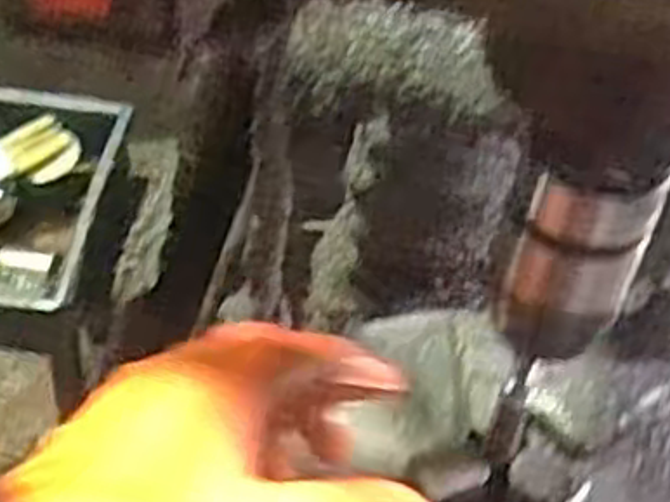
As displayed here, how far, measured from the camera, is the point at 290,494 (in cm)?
38.4

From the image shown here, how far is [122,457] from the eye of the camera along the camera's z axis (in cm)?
36.1

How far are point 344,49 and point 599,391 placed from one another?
181 mm

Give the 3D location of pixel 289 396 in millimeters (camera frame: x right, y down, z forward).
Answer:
(-15, 48, 396)

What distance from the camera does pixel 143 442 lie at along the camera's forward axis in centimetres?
36.3

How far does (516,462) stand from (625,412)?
0.246 ft

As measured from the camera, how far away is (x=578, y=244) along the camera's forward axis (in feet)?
1.200

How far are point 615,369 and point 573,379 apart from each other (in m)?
0.018

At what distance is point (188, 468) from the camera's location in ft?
1.202

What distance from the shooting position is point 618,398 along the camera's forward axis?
509 mm

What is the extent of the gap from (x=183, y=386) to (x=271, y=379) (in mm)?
31

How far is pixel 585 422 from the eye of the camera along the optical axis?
50.9 centimetres

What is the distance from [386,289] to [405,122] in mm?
161

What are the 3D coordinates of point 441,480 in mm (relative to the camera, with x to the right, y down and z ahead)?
(39, 84, 446)

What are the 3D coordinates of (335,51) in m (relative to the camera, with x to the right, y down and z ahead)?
(0.000, -0.087, 0.517)

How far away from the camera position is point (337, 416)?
434mm

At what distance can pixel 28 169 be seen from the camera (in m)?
0.640

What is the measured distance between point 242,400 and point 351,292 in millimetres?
292
